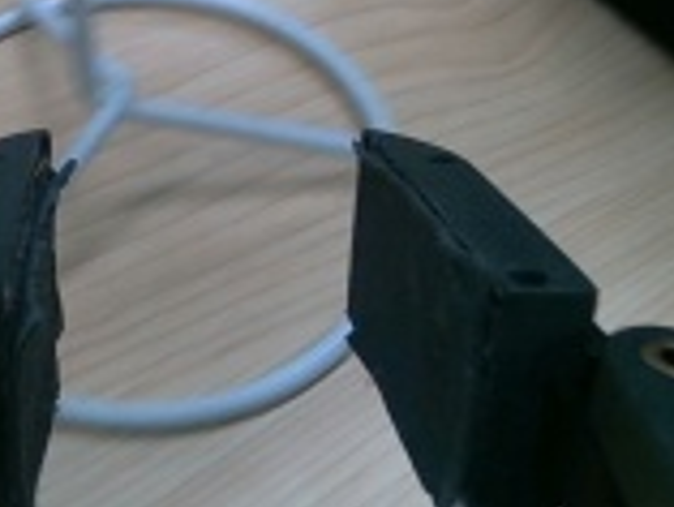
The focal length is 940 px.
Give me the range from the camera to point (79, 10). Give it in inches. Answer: approx. 7.2 inches
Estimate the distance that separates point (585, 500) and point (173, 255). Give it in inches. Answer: approx. 5.9 inches
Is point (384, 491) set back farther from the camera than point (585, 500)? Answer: yep
